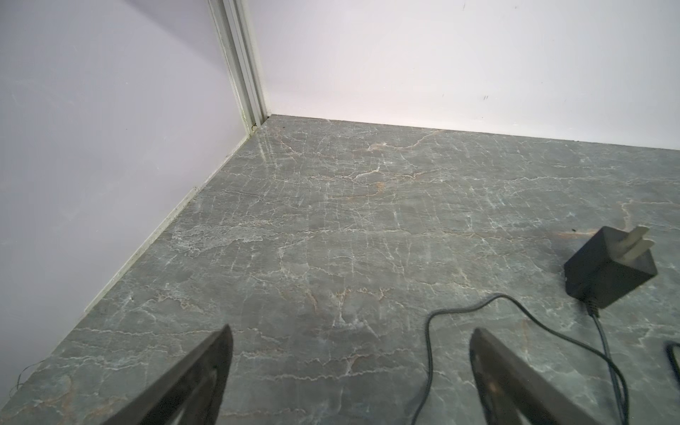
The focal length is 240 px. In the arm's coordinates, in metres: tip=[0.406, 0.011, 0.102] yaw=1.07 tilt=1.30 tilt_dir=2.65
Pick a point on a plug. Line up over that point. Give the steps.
Plug: at (610, 266)
Going straight down, the gripper lands at: (344, 404)
Offset right in the picture ~ 0.190 m
Offset up in the picture ~ 0.064 m
Picture right, in the arm's axes = (cos(yaw), sin(yaw)) = (cos(1.07), sin(1.07)) = (0.480, 0.877)
Picture up, in the arm's axes = (-sin(yaw), cos(yaw)) = (-0.877, 0.480)
Move = offset right * picture right + offset up * picture up = 0.190 * (0.480, 0.877) + 0.064 * (-0.877, 0.480) = (0.035, 0.197) m
New position = tip + move = (0.406, 0.011) + (0.035, 0.197) = (0.441, 0.208) m
Length of the move = sqrt(0.035**2 + 0.197**2) = 0.200 m
Lined up before moving (within 0.02 m)? 0.200 >= 0.02, so no
